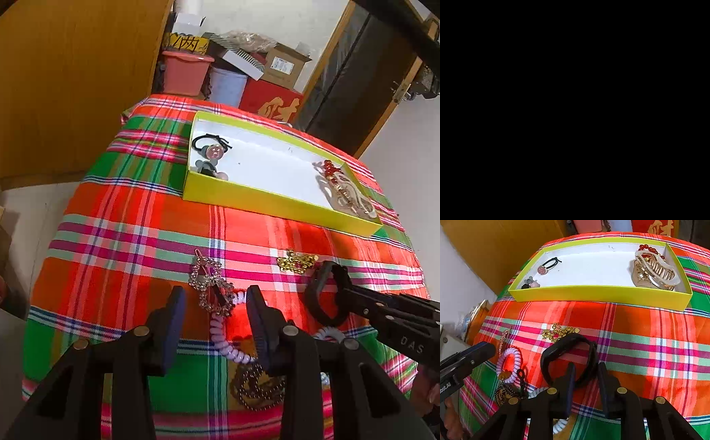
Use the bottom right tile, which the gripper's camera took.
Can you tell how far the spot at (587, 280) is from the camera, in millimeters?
192
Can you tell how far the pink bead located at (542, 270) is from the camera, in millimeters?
235
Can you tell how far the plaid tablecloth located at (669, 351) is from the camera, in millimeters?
107
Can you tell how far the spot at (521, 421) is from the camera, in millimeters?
57
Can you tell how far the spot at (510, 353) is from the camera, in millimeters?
170
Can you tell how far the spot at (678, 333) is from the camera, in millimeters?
112
